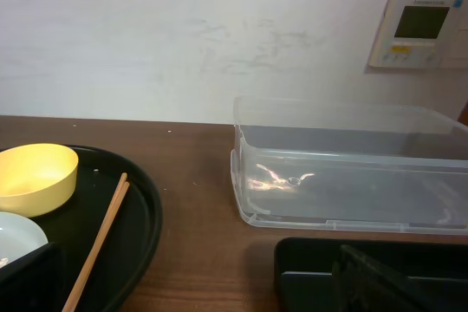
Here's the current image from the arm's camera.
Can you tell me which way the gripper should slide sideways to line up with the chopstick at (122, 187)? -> left
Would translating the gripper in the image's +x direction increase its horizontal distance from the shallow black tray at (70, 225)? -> yes
